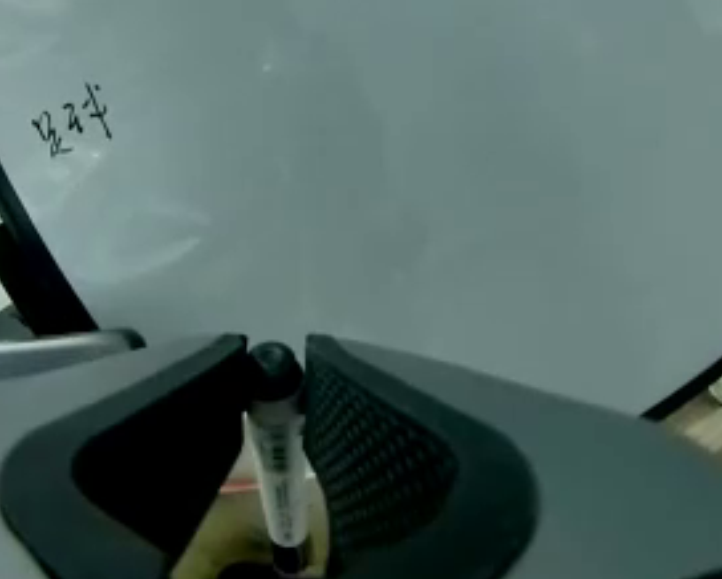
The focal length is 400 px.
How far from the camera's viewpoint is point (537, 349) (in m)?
0.235

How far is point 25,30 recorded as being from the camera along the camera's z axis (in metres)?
0.128

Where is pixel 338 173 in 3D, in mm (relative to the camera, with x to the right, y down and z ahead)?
(-9, -52, 178)

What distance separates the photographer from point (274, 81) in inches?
6.07

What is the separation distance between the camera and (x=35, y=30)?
12.9 cm

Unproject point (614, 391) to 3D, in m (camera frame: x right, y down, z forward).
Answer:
(0.162, 0.074, 0.259)

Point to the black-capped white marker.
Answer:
(280, 474)

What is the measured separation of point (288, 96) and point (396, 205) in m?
0.072

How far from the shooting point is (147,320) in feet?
0.694

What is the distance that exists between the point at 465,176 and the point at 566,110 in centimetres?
5.9

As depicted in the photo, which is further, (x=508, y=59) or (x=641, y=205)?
(x=641, y=205)

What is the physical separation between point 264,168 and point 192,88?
5.0 cm

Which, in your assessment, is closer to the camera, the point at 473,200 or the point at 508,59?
the point at 508,59

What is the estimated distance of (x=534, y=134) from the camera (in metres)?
0.176

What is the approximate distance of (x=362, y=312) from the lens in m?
0.213

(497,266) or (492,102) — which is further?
(497,266)

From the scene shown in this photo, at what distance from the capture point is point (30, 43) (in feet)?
0.433

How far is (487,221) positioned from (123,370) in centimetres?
16.7
